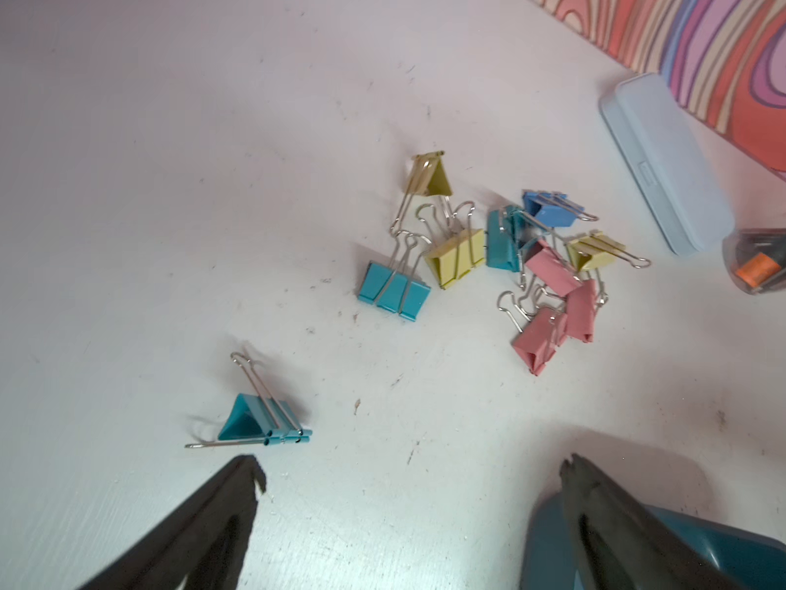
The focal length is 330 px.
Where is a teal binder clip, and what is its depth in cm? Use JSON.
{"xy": [390, 289], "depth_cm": 26.0}
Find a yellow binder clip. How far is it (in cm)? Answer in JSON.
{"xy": [452, 259], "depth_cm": 27.9}
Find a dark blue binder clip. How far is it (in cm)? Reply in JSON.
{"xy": [547, 205], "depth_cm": 31.7}
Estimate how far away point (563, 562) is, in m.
0.224
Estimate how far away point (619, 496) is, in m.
0.075
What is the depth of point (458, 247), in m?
0.276
